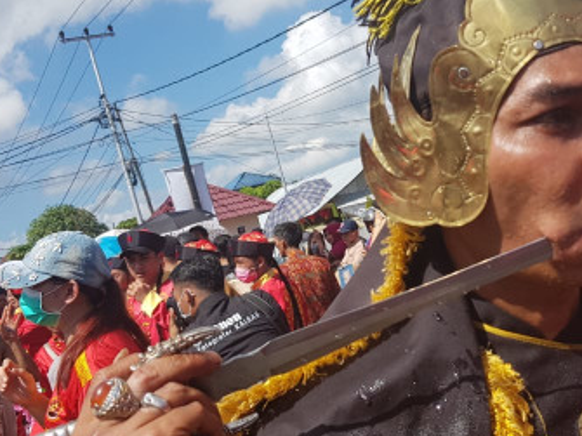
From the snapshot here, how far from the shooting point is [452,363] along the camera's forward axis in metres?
1.41

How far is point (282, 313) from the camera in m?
4.77

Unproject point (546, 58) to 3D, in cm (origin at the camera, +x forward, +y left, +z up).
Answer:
(140, -50, 31)

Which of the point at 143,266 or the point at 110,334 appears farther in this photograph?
the point at 143,266

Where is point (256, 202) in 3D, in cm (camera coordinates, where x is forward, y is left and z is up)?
(3377, 159, 72)

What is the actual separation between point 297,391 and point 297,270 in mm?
4606

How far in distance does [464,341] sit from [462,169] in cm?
35

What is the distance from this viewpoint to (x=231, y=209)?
110ft

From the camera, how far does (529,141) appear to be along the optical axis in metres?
1.39

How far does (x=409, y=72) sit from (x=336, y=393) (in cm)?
68

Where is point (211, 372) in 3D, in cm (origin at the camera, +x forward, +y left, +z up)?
(120, 13, -26)

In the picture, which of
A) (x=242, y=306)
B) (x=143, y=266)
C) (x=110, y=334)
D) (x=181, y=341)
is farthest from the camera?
(x=143, y=266)

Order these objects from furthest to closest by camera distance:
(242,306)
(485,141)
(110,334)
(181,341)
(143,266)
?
(143,266) → (242,306) → (110,334) → (485,141) → (181,341)

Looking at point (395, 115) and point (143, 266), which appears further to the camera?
point (143, 266)

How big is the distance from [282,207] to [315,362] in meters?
14.6

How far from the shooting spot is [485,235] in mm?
1501

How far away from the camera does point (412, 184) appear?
4.97ft

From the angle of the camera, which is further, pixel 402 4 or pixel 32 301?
pixel 32 301

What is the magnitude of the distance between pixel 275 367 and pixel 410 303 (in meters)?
0.27

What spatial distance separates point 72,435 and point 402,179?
0.81m

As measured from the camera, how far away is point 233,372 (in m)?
1.21

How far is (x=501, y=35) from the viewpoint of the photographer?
4.67 feet

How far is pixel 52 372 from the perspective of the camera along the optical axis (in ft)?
11.8
